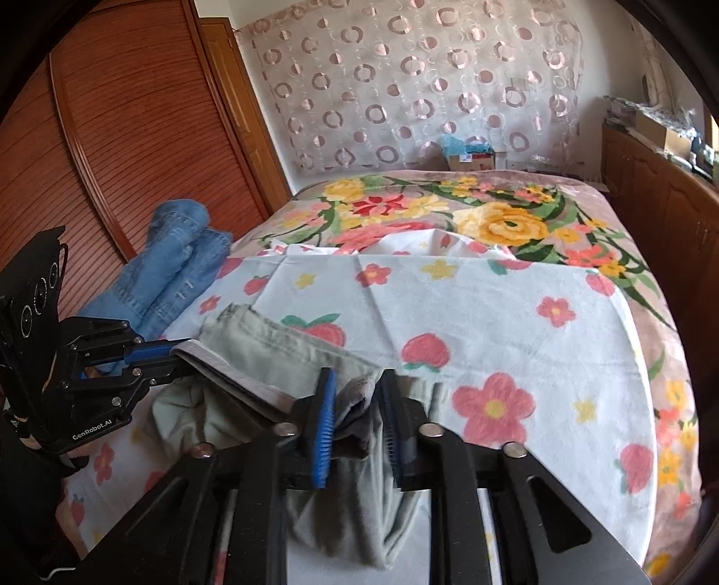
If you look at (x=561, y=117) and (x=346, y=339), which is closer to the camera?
(x=346, y=339)

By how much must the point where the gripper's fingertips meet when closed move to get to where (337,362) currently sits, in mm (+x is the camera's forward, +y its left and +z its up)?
(66, 15, 5)

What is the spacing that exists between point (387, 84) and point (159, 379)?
6.303ft

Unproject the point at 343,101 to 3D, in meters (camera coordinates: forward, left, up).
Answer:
(1.513, 0.091, 1.414)

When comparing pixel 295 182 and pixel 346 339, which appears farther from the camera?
pixel 295 182

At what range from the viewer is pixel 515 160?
4.606 ft

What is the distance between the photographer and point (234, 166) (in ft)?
3.37

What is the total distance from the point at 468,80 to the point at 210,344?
73.79 inches

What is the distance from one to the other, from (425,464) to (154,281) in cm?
34.2

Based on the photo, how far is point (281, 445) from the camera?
7.5cm

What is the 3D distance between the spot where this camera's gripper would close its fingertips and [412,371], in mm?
59

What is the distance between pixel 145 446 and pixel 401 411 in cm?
23.5

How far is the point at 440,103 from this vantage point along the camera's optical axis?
134.8 cm

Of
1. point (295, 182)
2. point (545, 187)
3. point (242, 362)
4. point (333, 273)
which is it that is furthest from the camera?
point (295, 182)

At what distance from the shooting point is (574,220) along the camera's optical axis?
2.359 ft

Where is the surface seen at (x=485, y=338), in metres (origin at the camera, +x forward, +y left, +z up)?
(0.177, -0.085, -0.015)

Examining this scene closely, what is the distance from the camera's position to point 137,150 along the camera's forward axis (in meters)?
0.61

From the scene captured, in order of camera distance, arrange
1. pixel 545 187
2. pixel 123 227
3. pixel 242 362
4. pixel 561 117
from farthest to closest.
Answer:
pixel 561 117, pixel 545 187, pixel 123 227, pixel 242 362

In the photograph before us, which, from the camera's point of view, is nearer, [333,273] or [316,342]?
[316,342]

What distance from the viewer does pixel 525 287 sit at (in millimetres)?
197

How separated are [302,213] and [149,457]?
3.471ft

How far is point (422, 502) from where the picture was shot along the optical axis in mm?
121

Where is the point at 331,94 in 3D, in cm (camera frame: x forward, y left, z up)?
(148.8, 16.9, 147.4)

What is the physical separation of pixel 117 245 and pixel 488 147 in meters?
1.87

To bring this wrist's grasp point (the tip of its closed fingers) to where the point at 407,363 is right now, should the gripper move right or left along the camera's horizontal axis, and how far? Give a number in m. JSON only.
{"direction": "right", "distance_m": 0.032}

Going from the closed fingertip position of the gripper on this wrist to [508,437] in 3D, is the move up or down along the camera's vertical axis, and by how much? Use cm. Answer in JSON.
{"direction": "down", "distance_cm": 2.9}

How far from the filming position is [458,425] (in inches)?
5.62
